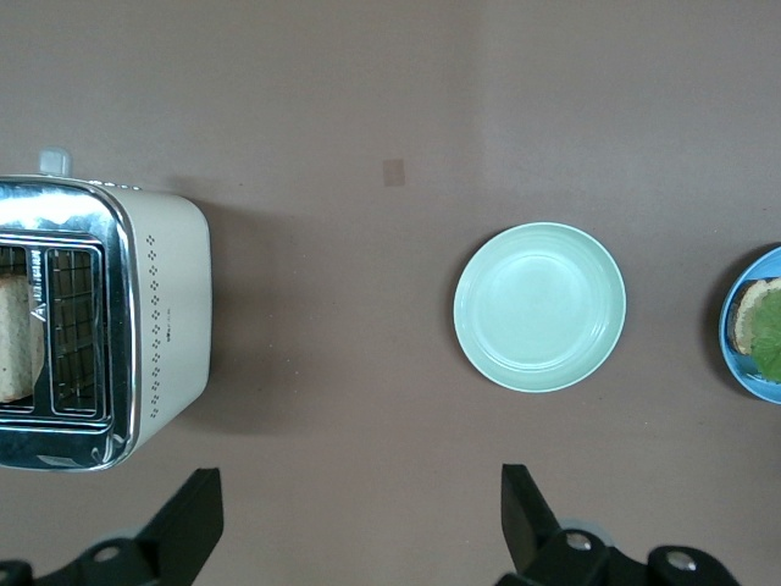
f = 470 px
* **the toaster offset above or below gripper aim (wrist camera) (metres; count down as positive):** -0.021
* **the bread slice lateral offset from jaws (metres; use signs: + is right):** -0.303
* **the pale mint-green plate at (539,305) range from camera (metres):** 0.560
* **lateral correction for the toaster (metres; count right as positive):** -0.202
